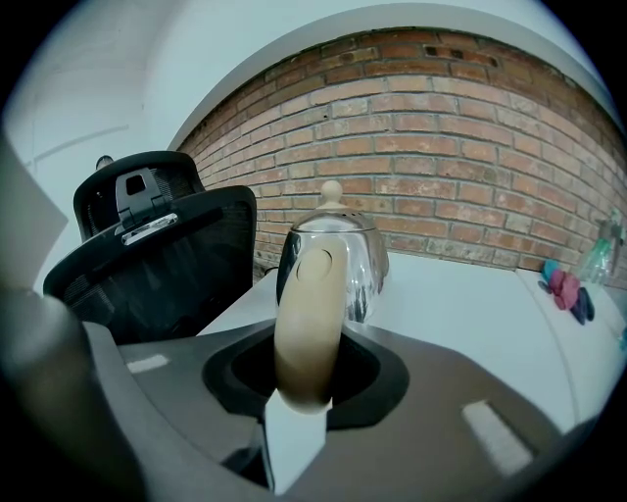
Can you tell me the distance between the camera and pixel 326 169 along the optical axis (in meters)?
0.449

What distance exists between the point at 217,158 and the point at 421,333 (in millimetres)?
1087

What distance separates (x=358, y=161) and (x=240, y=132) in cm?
54.5

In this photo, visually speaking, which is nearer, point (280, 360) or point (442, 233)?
point (280, 360)

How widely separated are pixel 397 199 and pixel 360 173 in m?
0.134

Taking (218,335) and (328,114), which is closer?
(218,335)

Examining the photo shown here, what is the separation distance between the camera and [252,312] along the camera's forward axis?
0.307 meters

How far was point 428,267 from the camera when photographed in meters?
0.358

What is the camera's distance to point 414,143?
29.8 cm

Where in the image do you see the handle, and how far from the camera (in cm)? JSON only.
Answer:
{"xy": [307, 323], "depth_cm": 7.7}

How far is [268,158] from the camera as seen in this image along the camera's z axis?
534 mm

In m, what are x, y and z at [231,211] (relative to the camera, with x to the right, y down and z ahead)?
(-0.187, -0.077, 0.323)

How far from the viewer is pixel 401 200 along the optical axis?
1.249 feet

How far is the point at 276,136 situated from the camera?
476mm

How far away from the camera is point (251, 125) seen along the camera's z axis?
50.1 centimetres

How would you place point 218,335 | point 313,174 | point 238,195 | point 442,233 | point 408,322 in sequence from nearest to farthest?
point 218,335, point 408,322, point 238,195, point 442,233, point 313,174

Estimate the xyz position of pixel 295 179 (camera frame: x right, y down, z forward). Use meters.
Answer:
(-0.057, -0.237, 0.523)

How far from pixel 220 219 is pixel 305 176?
32.2cm
